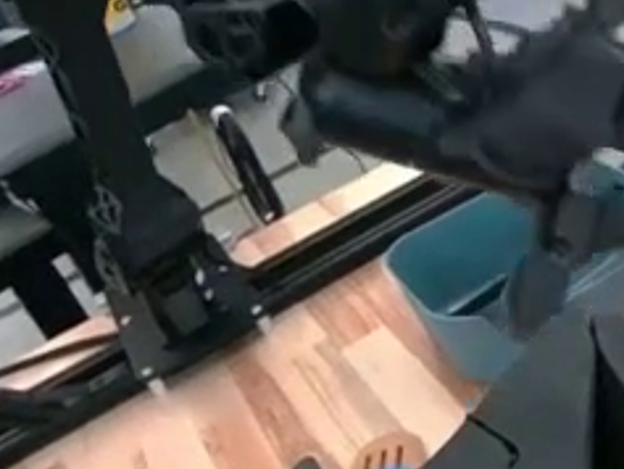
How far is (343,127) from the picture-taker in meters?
0.395

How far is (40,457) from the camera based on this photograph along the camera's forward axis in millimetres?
807

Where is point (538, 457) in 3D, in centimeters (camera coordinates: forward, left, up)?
(6.6, -1.8, -1.7)

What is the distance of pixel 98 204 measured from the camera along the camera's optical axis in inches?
30.01

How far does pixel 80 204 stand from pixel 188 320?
1.183ft

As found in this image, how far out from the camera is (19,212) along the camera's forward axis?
1.146 metres

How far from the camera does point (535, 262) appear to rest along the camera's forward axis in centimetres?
38.7

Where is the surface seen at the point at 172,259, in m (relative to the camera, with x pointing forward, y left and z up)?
(0.804, 0.117, -0.021)

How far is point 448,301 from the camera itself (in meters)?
0.720

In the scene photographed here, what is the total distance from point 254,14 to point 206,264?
18.67 inches

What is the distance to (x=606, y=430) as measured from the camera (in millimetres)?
83

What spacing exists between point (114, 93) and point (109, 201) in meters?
0.096

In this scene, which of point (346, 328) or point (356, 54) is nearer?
point (356, 54)

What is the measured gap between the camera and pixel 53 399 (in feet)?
2.713

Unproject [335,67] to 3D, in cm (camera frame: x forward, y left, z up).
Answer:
(38.3, -1.2, 7.4)

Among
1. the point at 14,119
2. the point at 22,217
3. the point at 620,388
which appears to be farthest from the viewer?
the point at 14,119

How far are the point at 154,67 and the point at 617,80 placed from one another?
959mm

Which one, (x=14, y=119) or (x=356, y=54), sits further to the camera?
(x=14, y=119)

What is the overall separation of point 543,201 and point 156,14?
1.222 m

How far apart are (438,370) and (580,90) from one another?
14.48 inches

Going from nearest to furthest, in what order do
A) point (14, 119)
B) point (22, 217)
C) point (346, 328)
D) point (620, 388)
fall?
point (620, 388) → point (346, 328) → point (22, 217) → point (14, 119)

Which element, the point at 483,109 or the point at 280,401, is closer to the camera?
the point at 483,109

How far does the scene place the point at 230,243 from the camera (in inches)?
38.96
